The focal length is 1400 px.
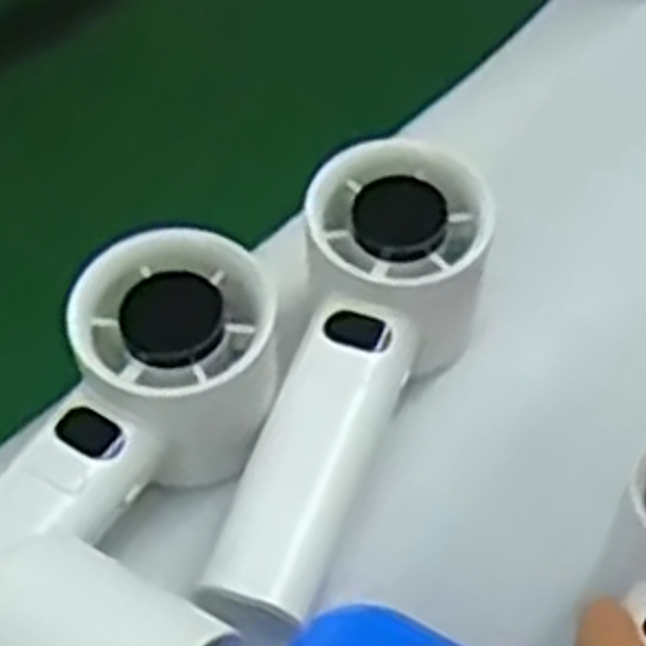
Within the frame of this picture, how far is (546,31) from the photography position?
0.576 meters

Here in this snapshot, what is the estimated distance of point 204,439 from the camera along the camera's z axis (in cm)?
40.0

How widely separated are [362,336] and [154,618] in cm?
11.5

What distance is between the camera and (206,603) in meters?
0.373

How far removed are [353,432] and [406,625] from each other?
57 millimetres

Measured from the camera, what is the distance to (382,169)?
44.5 centimetres

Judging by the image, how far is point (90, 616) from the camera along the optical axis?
1.111ft

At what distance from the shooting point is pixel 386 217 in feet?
1.449

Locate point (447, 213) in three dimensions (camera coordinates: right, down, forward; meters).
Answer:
(0.039, -0.034, 0.439)

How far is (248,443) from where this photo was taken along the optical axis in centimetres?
41.0

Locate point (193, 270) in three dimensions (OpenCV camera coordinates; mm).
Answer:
(-38, -15, 411)

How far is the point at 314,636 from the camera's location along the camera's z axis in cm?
38.8

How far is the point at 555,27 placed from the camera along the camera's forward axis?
0.575 m

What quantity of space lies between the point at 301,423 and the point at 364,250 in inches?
2.35

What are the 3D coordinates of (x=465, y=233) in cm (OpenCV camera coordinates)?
(4.5, -2.8, 44.0)

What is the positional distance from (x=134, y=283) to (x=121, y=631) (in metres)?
0.113
